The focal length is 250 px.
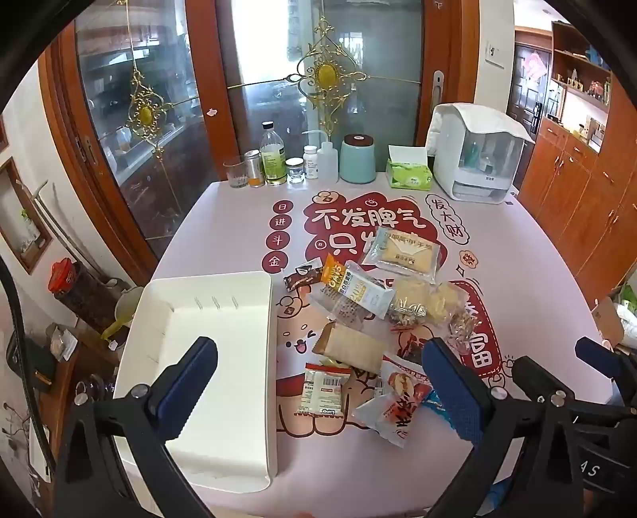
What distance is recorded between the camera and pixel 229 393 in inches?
12.79

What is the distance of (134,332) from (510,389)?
64.4cm

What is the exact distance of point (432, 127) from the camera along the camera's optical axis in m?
0.59

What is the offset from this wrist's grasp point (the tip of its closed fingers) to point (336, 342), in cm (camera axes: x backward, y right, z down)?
(-21.4, 2.8, 7.1)

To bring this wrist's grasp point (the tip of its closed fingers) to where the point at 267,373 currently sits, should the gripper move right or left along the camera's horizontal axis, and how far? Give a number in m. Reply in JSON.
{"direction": "left", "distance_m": 0.059}

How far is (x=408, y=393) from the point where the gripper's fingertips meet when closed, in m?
0.22

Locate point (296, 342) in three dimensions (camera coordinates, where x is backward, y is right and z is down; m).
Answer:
(-0.385, -0.033, 0.117)

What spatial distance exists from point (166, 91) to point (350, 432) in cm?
102.7

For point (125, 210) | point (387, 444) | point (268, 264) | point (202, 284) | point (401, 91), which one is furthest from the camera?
point (125, 210)

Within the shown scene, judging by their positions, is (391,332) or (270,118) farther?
(270,118)

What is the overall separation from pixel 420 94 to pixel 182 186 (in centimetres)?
92.6

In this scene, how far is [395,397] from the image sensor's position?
0.891ft

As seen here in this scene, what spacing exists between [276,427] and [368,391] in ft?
0.47

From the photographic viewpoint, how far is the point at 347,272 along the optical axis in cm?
37.3

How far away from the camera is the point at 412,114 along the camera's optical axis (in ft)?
2.07

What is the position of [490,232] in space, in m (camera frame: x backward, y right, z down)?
(-0.543, 0.475, -0.101)

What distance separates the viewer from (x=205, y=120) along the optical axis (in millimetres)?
609

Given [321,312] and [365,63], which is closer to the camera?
[321,312]

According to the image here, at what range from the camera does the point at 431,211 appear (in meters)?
0.61

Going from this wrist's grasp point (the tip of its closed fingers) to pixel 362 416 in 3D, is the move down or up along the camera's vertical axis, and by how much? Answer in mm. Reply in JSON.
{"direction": "down", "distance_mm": 155}

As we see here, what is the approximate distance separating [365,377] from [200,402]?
26.1 cm

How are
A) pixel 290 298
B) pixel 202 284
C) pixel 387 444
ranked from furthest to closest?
pixel 290 298, pixel 202 284, pixel 387 444

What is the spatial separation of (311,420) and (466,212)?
658 mm

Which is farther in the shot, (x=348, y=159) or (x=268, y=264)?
(x=348, y=159)

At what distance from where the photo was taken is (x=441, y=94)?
55.1cm

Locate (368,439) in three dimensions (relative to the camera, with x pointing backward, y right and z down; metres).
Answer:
(-0.276, 0.071, 0.235)

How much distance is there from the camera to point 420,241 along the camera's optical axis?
1.607ft
